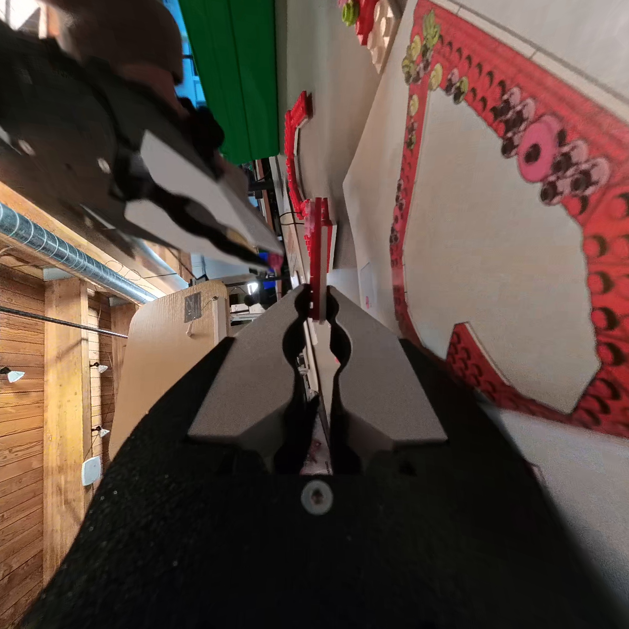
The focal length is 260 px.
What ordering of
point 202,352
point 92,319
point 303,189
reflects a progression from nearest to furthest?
point 303,189
point 202,352
point 92,319

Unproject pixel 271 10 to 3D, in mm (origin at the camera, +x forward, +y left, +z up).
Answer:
(304, 50, 350)

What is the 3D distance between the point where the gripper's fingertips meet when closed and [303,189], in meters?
0.214

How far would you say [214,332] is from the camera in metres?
0.520

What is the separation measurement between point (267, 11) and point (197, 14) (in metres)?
0.078

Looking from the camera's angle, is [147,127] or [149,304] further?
[149,304]

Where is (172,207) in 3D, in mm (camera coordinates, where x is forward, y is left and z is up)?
(177, 95, 71)

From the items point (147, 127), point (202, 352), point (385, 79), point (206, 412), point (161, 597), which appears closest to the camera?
point (161, 597)

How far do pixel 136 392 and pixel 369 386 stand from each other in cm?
56.3

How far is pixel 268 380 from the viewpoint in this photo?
7.8 centimetres

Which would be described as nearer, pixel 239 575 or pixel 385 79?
pixel 239 575

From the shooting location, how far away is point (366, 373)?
81 mm

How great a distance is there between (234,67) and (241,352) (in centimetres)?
42.6

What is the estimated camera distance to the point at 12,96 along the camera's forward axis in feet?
0.426

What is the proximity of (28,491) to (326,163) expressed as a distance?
4.065 m

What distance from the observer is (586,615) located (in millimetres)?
40

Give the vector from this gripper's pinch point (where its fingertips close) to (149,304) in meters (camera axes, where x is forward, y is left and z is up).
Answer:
(0.455, 0.380, 0.009)

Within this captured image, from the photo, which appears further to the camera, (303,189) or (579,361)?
(303,189)

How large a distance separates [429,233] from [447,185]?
1.6cm

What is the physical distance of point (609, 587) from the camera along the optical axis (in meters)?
0.051

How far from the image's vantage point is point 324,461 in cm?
37.1

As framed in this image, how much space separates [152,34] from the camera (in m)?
0.166

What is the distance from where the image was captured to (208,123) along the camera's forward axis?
0.164m

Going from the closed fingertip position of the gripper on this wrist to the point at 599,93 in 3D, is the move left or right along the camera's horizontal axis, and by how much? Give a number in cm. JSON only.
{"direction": "right", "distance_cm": 4.6}

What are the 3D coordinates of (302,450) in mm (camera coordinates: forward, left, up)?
(310, 14, -160)

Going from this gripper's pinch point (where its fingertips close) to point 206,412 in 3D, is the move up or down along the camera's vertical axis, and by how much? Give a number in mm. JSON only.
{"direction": "down", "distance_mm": 41}
